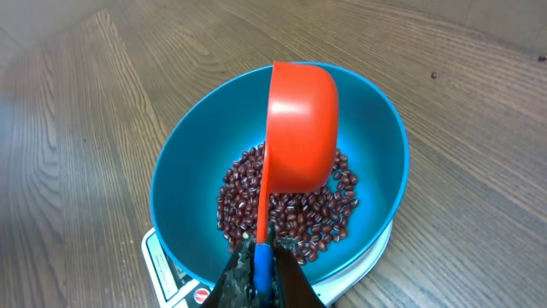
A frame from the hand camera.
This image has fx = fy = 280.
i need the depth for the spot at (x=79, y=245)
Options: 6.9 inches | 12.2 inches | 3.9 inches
12.2 inches
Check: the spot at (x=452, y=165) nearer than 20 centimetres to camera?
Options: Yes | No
No
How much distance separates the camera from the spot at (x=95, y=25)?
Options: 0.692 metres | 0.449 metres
0.692 metres
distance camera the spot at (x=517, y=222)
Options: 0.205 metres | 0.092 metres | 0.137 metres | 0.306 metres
0.205 metres
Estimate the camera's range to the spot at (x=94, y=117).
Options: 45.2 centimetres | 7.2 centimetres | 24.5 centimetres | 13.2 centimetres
45.2 centimetres
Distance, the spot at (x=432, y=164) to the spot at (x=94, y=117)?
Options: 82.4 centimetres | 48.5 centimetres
48.5 centimetres
